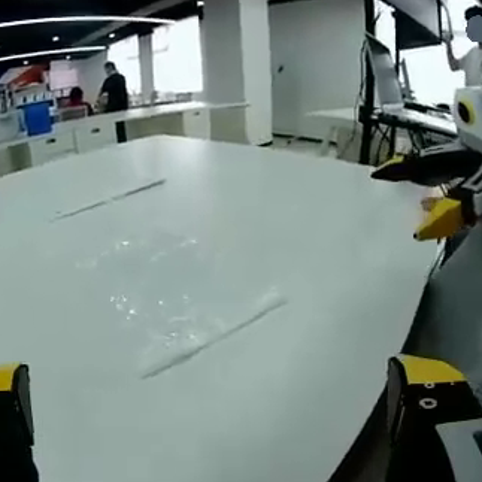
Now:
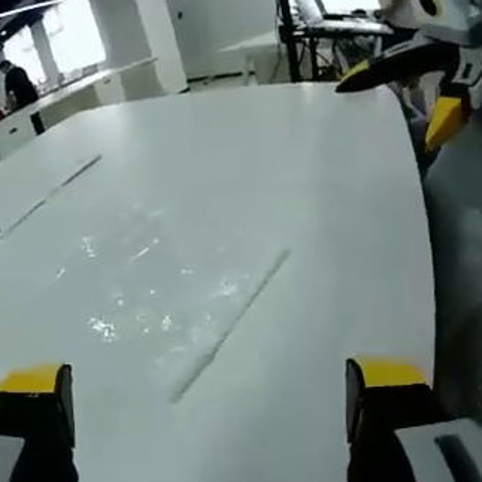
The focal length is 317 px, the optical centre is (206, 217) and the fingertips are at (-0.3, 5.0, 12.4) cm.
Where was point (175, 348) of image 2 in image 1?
[159, 344]
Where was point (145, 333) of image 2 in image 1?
[141, 327]
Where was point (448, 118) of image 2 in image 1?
[442, 217]
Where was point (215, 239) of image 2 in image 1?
[232, 275]
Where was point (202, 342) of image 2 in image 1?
[182, 345]
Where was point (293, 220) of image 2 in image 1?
[299, 279]
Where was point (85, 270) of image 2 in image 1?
[113, 269]
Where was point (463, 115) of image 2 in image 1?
[464, 218]
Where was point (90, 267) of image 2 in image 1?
[118, 268]
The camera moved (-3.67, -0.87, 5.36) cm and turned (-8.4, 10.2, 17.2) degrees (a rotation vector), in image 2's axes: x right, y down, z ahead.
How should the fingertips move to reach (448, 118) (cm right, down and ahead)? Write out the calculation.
Match in image 1: (442, 217)
Lens distortion: too large to triangulate
Depth ≈ 17.6 cm
Right of the camera ≈ 18.1 cm
Down from the camera ≈ -7.4 cm
From the fingertips = (right, down, depth) − fingertips = (18.1, -7.4, 17.6) − (-0.3, 5.0, 12.4) = (18.4, -12.4, 5.2) cm
Between the fingers? no
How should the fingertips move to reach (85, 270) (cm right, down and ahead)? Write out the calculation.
Match in image 1: (113, 269)
Lens distortion: too large to triangulate
Depth ≈ 32.9 cm
Right of the camera ≈ -13.3 cm
Down from the camera ≈ 5.9 cm
From the fingertips = (right, down, depth) − fingertips = (-13.3, 5.9, 32.9) − (-0.3, 5.0, 12.4) = (-13.0, 0.9, 20.5) cm
Between the fingers? no
